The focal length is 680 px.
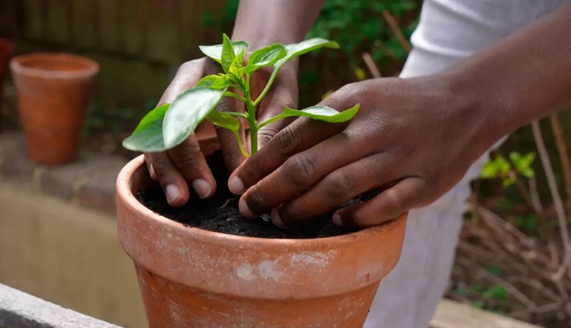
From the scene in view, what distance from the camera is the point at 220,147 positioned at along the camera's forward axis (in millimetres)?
985

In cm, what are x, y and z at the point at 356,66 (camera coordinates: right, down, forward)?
(27, -37, 259)

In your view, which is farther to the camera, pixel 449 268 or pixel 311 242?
pixel 449 268

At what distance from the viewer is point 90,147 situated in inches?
110

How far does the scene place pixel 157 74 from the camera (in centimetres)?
309

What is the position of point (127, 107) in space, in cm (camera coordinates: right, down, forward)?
(-74, -26, 318)

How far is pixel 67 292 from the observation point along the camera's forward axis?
2.41 metres

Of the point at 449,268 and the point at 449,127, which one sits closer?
the point at 449,127

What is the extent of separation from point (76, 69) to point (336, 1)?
105cm

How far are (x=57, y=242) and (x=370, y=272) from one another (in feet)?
6.15

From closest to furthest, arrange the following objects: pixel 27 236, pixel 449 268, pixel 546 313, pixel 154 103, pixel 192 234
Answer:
pixel 192 234
pixel 449 268
pixel 546 313
pixel 27 236
pixel 154 103

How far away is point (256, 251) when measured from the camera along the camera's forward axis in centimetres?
70

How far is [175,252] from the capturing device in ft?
2.37

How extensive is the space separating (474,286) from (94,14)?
205 centimetres

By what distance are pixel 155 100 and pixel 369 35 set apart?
110cm

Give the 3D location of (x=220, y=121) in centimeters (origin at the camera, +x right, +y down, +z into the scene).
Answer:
(-8, -5, 81)

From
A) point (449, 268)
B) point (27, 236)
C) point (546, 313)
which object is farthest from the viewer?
point (27, 236)

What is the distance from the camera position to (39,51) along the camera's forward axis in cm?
333

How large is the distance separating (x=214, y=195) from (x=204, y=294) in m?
0.20

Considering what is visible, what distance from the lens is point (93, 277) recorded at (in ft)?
7.72

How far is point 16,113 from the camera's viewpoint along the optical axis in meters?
3.04

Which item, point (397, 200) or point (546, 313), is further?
point (546, 313)

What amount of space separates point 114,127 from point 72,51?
0.52m
